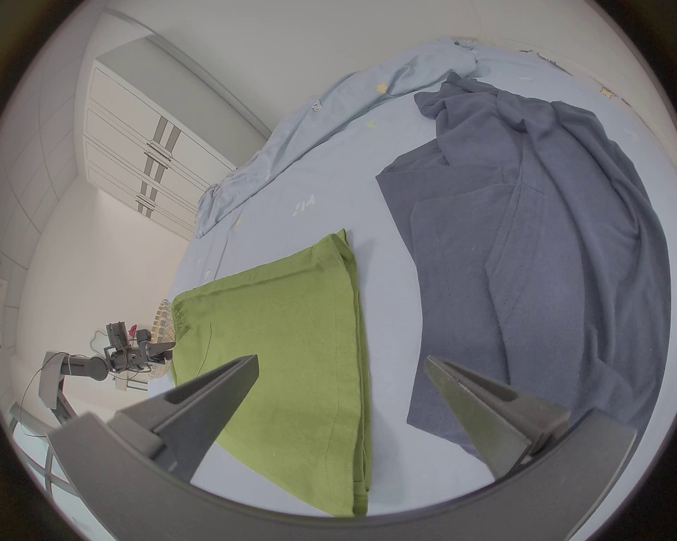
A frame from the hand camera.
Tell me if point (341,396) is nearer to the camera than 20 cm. Yes
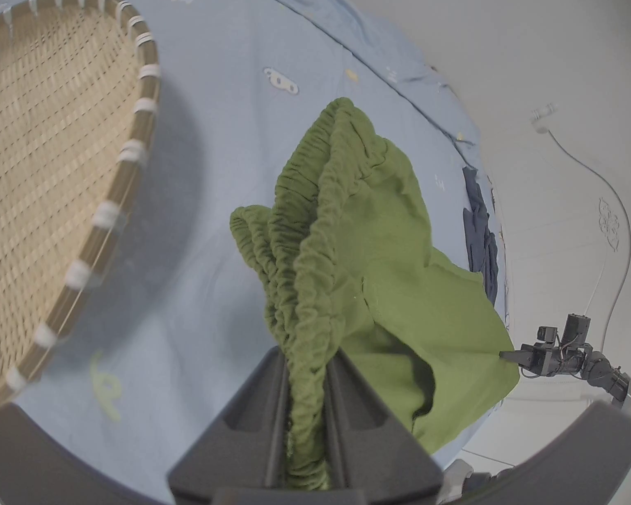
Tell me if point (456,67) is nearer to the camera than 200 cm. Yes
